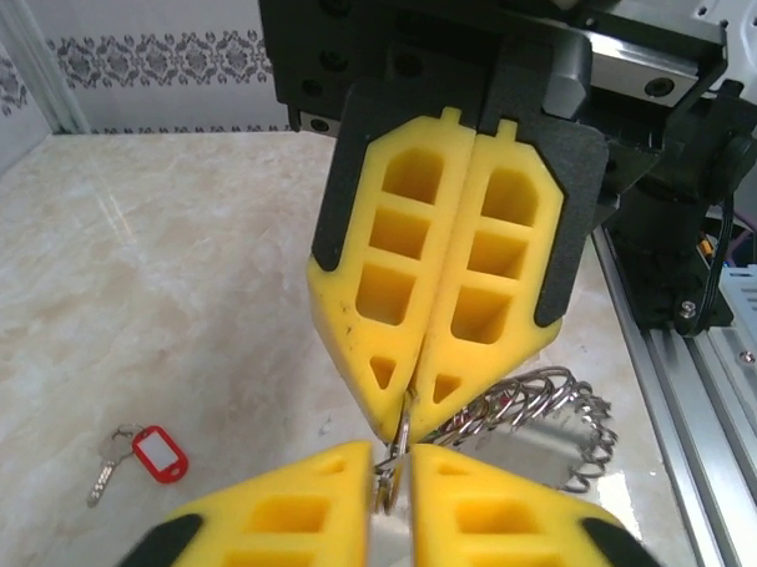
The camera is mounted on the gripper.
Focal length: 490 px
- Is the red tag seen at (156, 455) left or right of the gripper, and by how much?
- 154 mm left.
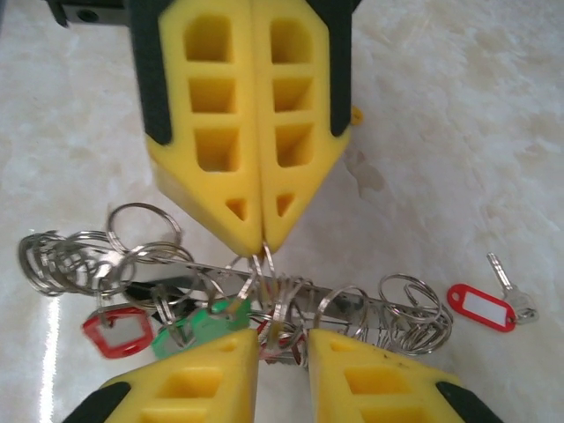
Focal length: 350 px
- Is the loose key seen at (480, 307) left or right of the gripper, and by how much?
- 137 mm right.
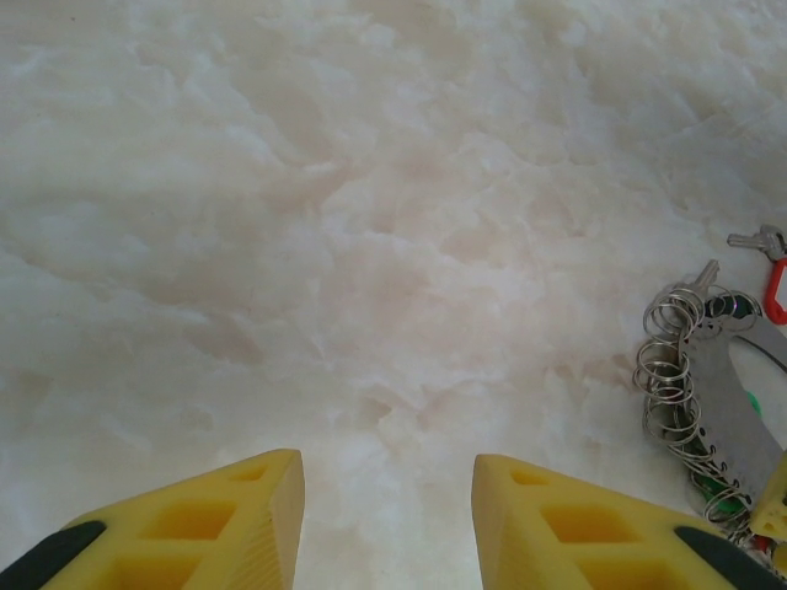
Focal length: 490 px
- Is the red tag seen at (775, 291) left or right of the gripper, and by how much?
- 237 mm right.
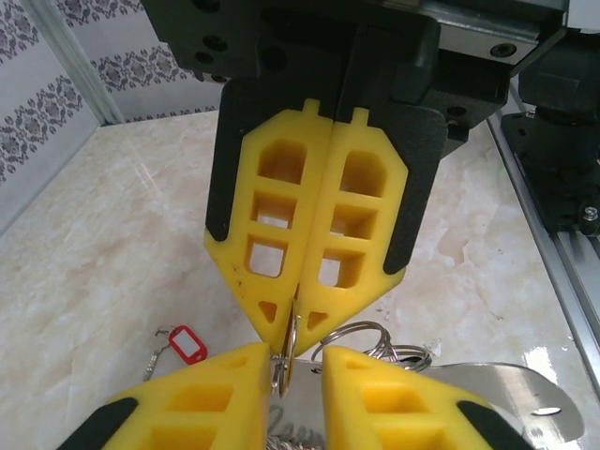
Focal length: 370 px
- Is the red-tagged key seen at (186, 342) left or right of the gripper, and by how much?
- 105 mm left.
